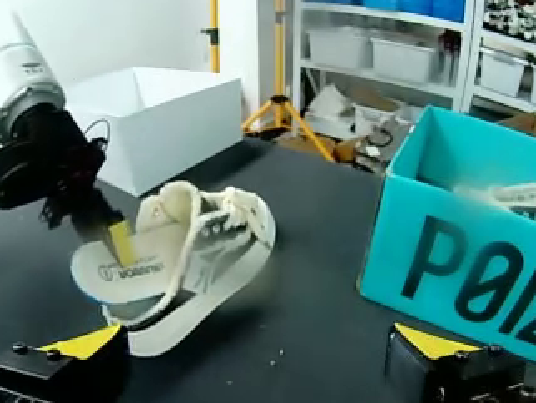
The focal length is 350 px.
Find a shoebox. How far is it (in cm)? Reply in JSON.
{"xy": [501, 297], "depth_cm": 27.5}
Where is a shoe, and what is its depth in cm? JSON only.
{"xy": [202, 245], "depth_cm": 33.8}
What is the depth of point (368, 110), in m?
2.216
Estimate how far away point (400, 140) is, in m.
1.789
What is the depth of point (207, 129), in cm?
65.1
